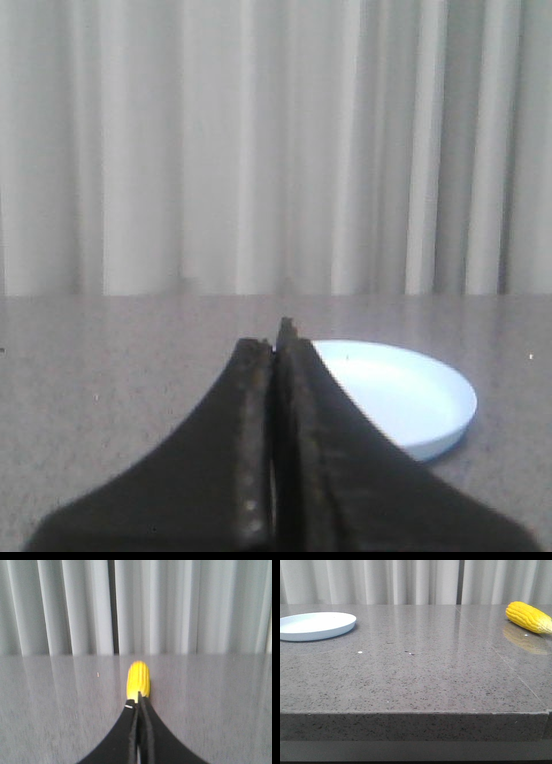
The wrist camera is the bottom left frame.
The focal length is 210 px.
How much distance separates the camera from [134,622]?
0.75m

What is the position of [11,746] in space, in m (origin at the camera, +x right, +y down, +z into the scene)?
(-0.177, 0.128, 0.302)

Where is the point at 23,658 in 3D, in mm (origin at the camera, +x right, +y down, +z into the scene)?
(-401, 5, 761)

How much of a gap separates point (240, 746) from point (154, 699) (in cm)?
17.4

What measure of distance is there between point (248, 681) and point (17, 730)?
488 millimetres

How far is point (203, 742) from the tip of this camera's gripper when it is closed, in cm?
22.4

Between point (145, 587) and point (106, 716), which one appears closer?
point (106, 716)

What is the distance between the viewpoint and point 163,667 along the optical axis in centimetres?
61.7

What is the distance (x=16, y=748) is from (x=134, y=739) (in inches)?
11.62

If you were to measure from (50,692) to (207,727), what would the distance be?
33.2 centimetres

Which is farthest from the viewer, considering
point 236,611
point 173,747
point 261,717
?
point 236,611

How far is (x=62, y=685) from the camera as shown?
503mm

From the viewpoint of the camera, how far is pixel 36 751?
0.29m

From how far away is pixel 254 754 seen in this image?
0.895ft

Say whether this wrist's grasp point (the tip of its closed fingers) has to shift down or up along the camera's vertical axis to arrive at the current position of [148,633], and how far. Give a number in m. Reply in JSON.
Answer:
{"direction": "up", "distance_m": 0.116}

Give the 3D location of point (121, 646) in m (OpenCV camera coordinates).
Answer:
(-0.050, -0.040, 0.767)

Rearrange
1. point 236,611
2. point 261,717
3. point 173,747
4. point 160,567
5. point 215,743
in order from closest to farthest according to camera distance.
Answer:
point 173,747 < point 215,743 < point 261,717 < point 160,567 < point 236,611

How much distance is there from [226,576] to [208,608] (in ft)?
0.36

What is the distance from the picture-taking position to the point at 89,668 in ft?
2.06

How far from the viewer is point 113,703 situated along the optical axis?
41.2 centimetres

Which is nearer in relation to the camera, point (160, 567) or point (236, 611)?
point (160, 567)

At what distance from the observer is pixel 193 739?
1.002ft

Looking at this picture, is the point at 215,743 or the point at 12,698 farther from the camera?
the point at 12,698

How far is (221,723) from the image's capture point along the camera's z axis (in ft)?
1.11

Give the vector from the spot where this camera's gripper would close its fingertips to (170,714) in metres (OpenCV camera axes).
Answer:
(0.061, 0.069, 0.254)

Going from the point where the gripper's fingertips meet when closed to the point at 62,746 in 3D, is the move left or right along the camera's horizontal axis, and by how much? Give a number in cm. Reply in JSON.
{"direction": "left", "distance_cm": 10.5}

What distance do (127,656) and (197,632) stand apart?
0.26 meters
